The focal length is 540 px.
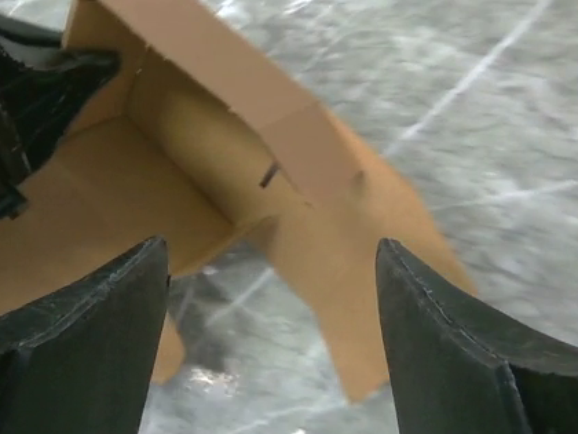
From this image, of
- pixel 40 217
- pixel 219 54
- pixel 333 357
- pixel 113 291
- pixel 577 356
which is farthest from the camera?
pixel 333 357

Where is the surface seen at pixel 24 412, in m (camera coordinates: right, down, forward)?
(-0.035, 0.025, 0.072)

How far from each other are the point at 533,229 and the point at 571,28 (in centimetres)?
12.2

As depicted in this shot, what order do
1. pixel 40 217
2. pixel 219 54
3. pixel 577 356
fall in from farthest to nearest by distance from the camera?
1. pixel 40 217
2. pixel 219 54
3. pixel 577 356

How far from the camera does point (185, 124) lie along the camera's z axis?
1.031 feet

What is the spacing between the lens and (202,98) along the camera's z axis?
30.2 centimetres

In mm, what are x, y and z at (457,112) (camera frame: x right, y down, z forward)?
(99, -62, 314)

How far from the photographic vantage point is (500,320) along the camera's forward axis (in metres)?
0.091

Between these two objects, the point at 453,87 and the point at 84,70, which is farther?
the point at 453,87

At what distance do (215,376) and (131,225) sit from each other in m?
0.100

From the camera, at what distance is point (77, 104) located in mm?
272

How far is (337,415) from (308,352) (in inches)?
1.45

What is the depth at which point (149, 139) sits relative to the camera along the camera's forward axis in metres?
0.334

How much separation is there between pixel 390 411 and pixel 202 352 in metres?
0.110

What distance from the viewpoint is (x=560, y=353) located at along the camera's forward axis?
0.246 feet

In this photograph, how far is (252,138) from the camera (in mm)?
294

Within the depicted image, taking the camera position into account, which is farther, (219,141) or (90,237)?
(219,141)

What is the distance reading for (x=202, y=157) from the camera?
317 mm

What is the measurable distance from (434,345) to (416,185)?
0.231m

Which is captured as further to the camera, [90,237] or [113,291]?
[90,237]

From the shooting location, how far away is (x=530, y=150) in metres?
0.305

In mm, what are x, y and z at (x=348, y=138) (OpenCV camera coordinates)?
(29, -38, 258)

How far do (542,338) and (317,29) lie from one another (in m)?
0.286
